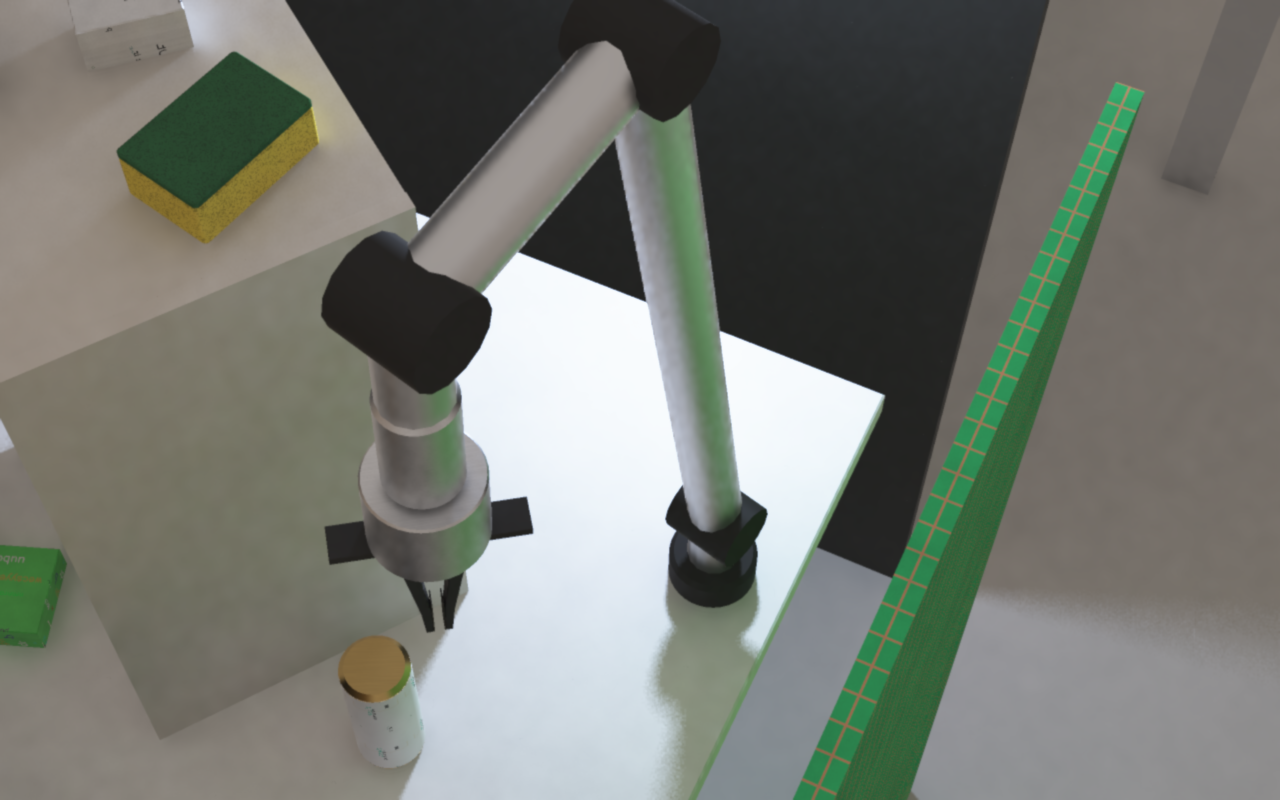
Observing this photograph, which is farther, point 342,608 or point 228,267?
point 342,608

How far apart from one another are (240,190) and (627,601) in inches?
22.71

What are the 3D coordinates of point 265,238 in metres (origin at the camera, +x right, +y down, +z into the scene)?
(-0.222, -0.096, 1.190)

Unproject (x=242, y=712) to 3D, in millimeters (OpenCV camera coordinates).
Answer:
(-312, 245, 1575)

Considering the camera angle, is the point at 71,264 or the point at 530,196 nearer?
the point at 530,196

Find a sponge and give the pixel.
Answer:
(219, 146)

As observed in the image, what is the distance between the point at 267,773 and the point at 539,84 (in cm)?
82.0

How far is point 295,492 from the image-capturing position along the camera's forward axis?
4.536ft

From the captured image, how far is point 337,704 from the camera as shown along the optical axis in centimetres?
157.9

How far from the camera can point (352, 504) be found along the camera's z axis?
1434 mm

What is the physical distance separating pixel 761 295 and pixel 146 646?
0.936 m

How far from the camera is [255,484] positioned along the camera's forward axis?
1.349m

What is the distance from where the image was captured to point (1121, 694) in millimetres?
2474

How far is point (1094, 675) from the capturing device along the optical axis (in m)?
2.487

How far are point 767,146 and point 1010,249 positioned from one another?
947mm

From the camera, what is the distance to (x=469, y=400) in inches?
68.15

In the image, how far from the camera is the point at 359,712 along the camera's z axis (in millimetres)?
1463

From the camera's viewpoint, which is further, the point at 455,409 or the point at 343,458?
the point at 343,458
